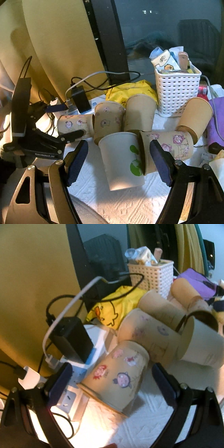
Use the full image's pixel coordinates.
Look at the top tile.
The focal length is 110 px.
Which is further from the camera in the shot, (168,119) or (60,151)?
(168,119)

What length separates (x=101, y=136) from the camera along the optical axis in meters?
0.185

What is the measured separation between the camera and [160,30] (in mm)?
238

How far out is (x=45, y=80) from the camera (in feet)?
0.931

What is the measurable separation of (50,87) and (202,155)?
1.439 feet

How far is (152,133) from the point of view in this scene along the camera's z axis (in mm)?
145

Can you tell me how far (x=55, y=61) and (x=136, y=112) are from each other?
245mm

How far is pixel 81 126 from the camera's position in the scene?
220 millimetres

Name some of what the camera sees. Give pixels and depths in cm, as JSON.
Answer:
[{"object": "white cup", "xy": [122, 160], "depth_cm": 13.2}]

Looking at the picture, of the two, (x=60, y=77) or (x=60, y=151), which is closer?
(x=60, y=151)

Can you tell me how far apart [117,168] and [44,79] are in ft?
1.065

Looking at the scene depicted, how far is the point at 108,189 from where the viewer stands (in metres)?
0.150

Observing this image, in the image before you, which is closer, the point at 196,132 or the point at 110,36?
the point at 196,132

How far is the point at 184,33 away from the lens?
0.242m

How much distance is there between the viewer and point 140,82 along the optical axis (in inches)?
11.07

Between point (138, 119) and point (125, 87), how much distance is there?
4.21 inches

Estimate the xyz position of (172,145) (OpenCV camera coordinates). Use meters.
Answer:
(0.082, 0.046, 0.124)

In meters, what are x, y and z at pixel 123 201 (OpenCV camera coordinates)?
(0.015, 0.147, 0.127)
